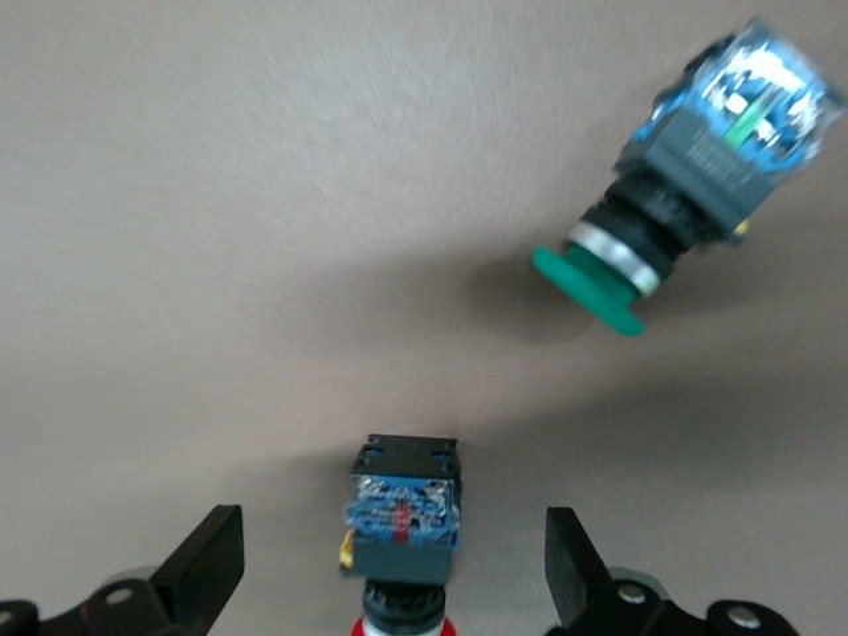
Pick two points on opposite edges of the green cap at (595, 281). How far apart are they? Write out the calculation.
Actual size ≈ 1.3 cm
Edges: (580, 302), (607, 265)
Size in the image = √((607 − 580)² + (302 − 265)²) = 46 px
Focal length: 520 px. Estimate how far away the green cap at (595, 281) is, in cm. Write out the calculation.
Depth = focal length × actual size / size in the image = 520 × 1.3 / 46 = 14.7 cm
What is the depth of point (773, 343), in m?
0.166
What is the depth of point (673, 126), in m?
0.128
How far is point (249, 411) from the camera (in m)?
0.187
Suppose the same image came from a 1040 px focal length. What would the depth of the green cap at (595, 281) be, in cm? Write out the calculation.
Depth = focal length × actual size / size in the image = 1040 × 1.3 / 46 = 29.4 cm
